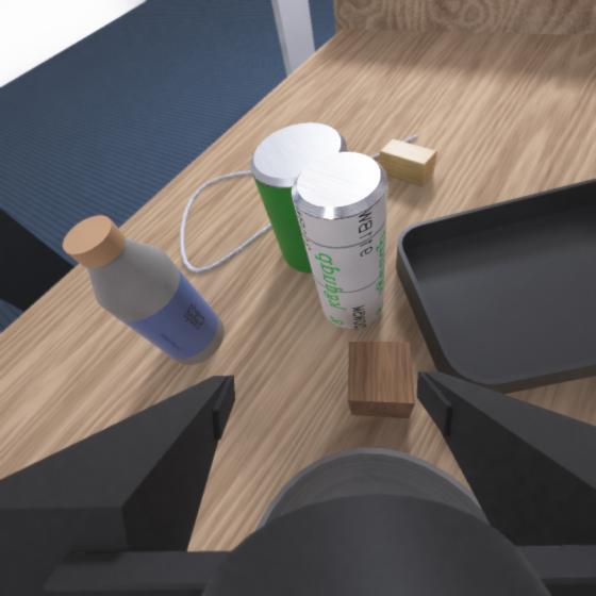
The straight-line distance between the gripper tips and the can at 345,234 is 0.083 m.
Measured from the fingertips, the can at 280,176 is 0.154 m away.
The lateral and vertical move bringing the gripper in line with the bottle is 0.108 m left and 0.025 m up.
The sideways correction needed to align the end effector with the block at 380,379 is 0.041 m right.
